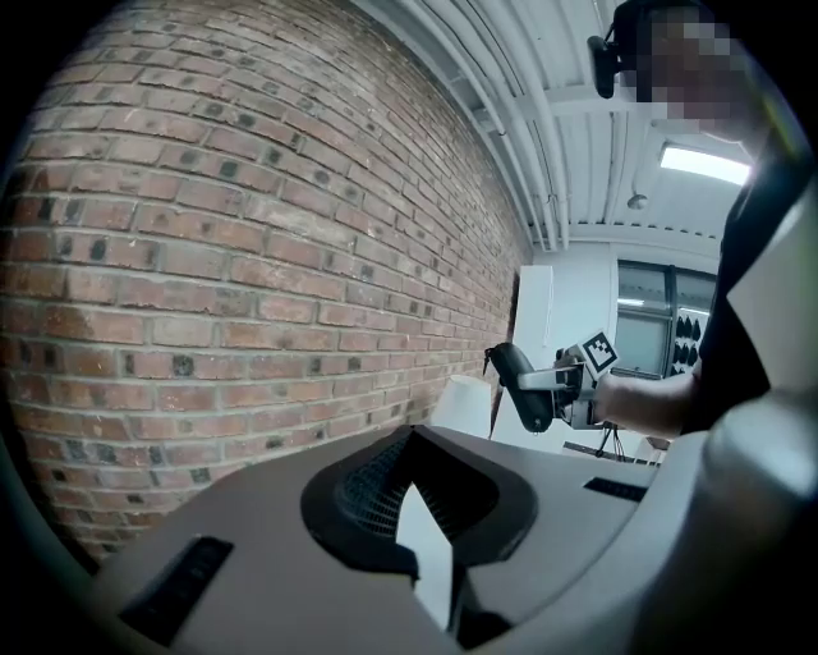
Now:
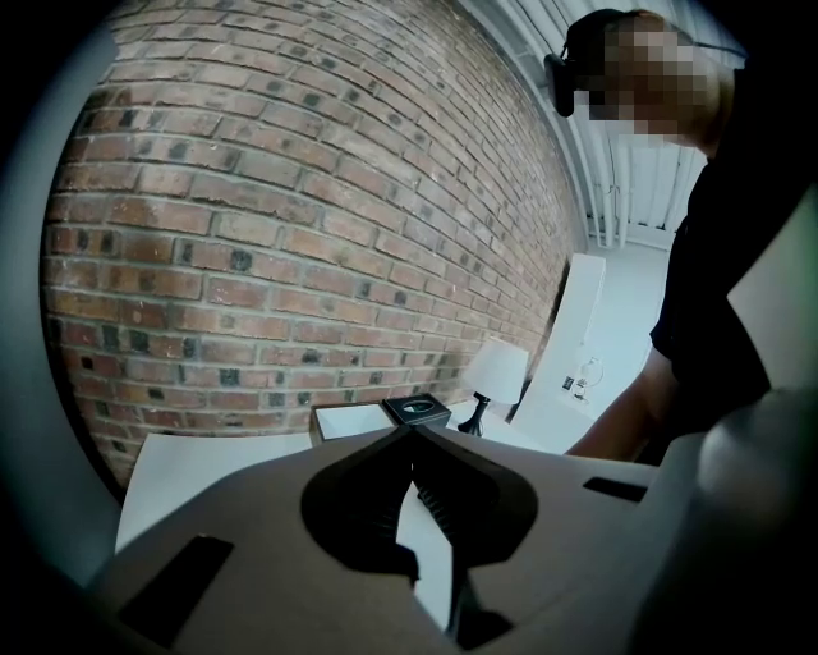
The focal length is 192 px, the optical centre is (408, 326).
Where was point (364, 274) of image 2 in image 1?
[312, 351]
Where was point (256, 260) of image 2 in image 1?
[197, 362]
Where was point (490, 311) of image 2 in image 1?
[448, 346]
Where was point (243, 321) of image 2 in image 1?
[200, 423]
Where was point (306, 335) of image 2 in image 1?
[264, 424]
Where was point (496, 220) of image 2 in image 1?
[441, 259]
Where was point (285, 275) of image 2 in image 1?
[230, 372]
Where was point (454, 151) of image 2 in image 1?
[389, 199]
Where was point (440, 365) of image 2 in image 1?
[408, 411]
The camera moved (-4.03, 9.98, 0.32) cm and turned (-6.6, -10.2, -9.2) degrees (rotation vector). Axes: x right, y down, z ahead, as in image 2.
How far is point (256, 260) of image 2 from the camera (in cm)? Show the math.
Match in image 1: (197, 362)
Lens distortion: too large to triangulate
Estimated depth ≈ 29.5 cm
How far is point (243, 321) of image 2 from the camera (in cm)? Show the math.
Match in image 1: (200, 423)
Lens distortion: too large to triangulate
Estimated depth ≈ 31.0 cm
